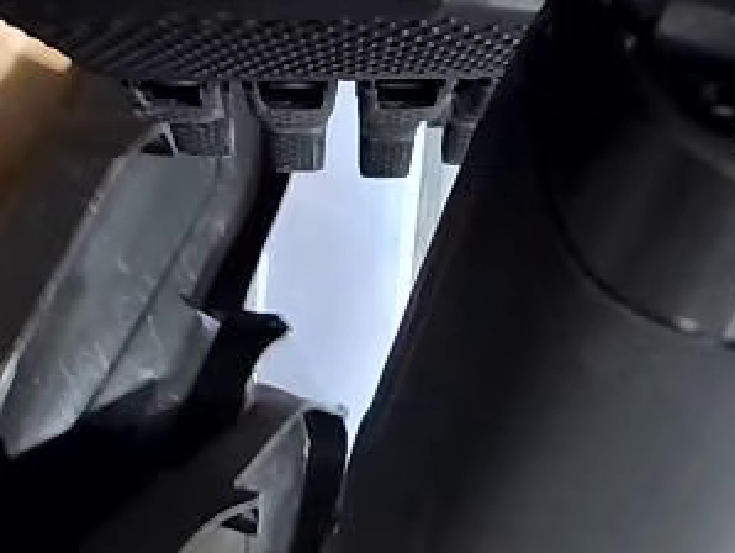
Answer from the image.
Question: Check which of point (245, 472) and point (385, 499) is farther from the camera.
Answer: point (245, 472)

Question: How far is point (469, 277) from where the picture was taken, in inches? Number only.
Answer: 2.7

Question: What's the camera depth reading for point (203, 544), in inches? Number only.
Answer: 9.6

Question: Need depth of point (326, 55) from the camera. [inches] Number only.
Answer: 3.5

